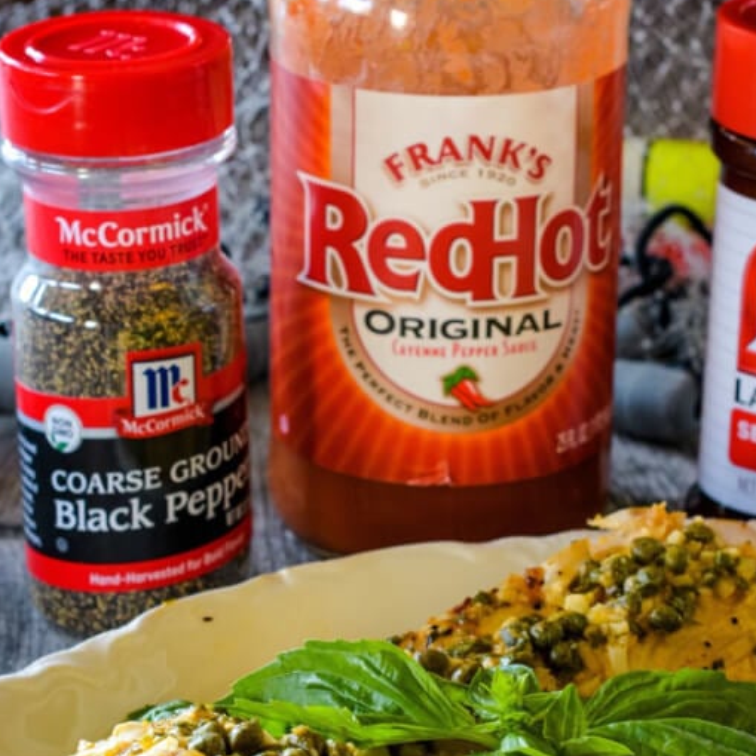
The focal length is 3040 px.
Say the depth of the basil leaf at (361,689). roughly 551 millimeters
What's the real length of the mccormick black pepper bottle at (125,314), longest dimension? roughly 126 millimeters
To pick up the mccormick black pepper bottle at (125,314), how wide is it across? roughly 48 millimeters
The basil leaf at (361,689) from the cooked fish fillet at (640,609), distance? roughly 63 millimeters
